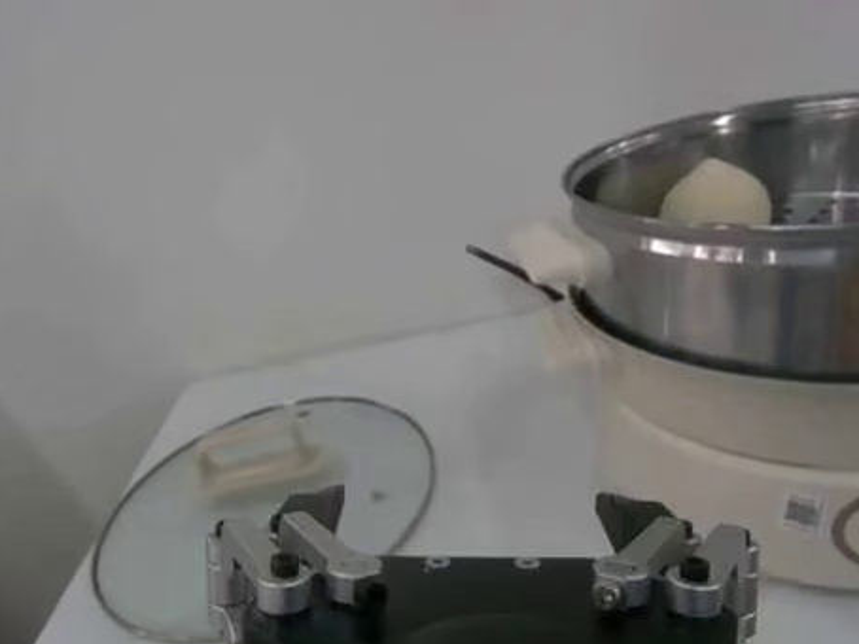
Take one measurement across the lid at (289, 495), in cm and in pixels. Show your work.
Real size: about 27.6 cm
Edge pixels: (97, 594), (421, 429)
Size in the image = sqrt((421 - 97)^2 + (594 - 429)^2) = 364 px
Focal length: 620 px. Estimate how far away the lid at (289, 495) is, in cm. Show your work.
Distance = focal length * real size / size in the image = 620 * 27.6 / 364 = 47.0 cm
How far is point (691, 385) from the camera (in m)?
0.323
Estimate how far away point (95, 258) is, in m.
0.661
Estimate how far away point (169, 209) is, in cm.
64.4
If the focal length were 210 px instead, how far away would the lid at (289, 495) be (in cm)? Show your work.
Distance = focal length * real size / size in the image = 210 * 27.6 / 364 = 15.9 cm
